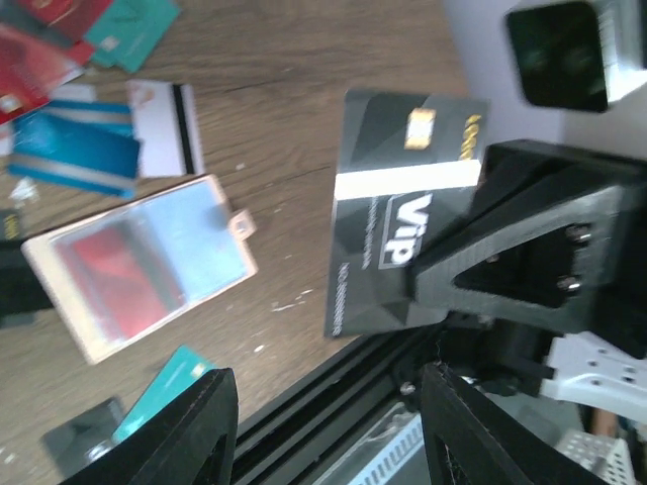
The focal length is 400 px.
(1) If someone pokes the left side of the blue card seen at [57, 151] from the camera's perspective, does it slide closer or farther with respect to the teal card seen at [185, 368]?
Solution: closer
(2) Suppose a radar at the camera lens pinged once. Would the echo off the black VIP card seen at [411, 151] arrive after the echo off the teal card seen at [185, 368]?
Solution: no
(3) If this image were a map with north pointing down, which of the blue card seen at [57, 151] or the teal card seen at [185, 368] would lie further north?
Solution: the teal card
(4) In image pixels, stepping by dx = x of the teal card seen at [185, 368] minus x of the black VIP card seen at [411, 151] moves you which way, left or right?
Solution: left
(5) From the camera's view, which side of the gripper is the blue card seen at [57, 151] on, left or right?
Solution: left
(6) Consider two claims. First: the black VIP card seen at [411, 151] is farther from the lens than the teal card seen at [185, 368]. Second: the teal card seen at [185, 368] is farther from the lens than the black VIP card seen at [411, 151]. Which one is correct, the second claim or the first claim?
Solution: the second claim
